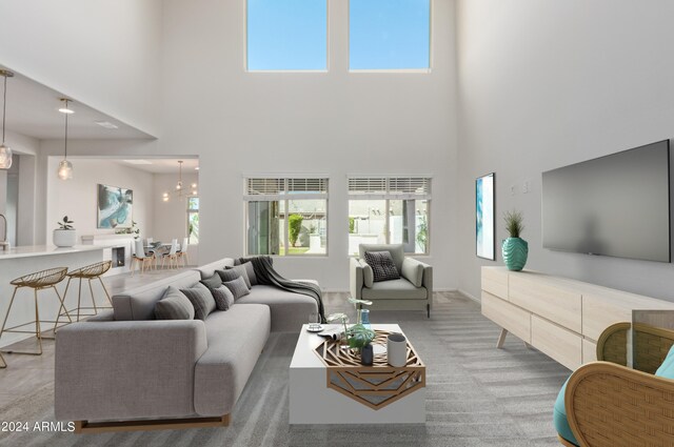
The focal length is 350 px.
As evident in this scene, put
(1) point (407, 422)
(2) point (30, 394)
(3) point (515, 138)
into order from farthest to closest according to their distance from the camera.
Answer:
1. (3) point (515, 138)
2. (2) point (30, 394)
3. (1) point (407, 422)

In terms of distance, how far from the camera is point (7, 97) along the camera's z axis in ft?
14.8

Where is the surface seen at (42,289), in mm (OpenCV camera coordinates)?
(-3595, 810, 4312)

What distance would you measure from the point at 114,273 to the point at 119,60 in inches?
228

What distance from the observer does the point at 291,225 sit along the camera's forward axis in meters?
7.01

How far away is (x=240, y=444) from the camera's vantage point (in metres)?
2.10

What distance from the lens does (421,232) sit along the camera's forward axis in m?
6.97

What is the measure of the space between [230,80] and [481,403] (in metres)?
6.62

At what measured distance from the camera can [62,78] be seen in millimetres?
4254

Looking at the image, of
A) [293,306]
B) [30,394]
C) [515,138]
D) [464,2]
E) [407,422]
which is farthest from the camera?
[464,2]

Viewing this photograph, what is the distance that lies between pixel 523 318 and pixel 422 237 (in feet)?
12.3

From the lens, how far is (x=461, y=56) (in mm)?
6555

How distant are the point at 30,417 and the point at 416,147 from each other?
20.8 feet

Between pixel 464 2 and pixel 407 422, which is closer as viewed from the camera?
pixel 407 422

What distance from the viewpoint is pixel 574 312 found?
8.57ft

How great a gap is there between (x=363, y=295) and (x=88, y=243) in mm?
7164

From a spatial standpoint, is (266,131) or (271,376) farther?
(266,131)

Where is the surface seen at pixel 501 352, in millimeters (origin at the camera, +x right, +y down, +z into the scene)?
(1685, 1324, 3609)

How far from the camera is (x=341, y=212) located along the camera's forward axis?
6840 mm

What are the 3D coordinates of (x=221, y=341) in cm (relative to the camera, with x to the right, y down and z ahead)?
(-84, 86, 256)

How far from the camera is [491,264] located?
5.40 metres

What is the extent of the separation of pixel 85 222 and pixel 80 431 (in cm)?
796

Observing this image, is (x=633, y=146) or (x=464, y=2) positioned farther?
(x=464, y=2)
